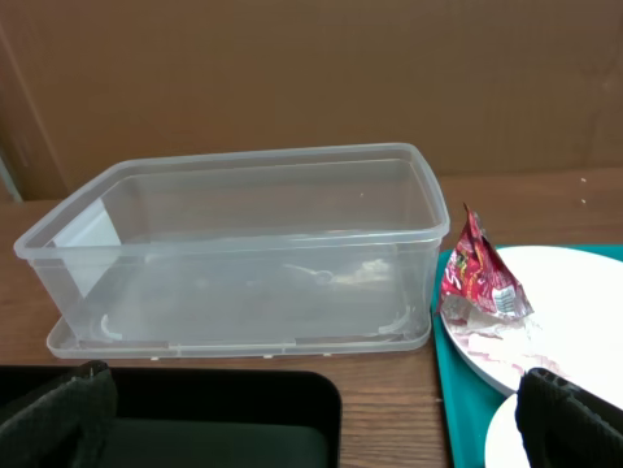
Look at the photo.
distance camera to pixel x=280, y=284	301mm
farther one between the brown cardboard wall at x=290, y=65 and pixel x=125, y=328	the brown cardboard wall at x=290, y=65
pixel x=396, y=126 observed depth	572mm
camera-to-pixel x=617, y=311 distance	326mm
pixel x=412, y=261 distance to camera	280mm
pixel x=135, y=328 z distance from camera	338mm
pixel x=410, y=364 depth (from camera)	310mm
